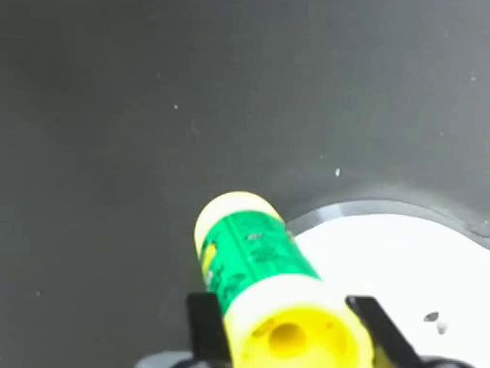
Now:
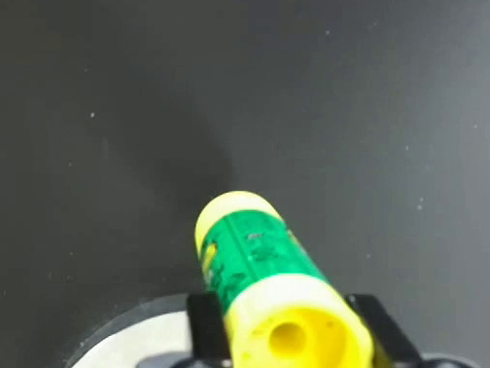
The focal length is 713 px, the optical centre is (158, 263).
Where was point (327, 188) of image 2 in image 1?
[387, 91]
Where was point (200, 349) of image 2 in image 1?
on the gripper
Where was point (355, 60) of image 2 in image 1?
out of view
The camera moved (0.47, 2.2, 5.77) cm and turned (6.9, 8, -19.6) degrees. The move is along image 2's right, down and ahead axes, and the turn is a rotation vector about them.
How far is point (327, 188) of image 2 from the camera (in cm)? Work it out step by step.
Same point in image 1: (387, 91)
Lens distortion: small
Without the rotation = (387, 91) rotated by (-6.9, -8, 19.6) degrees = (308, 248)
Parallax in y = 248 − 188 = 60 px
Pixels from centre = 248 − 263 = -15 px
Depth = (focal length × move down − pixels from centre × move ahead) / parallax = (713 × 2.2 − (-15) × 5.77) / 60 = (1568.6 − (-86.55)) / 60 = 1655.15 / 60 = 27.6 cm
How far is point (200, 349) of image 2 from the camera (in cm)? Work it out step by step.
Same point in image 1: it moves with the camera, so can't triangulate
Estimated depth ≈ 13.9 cm
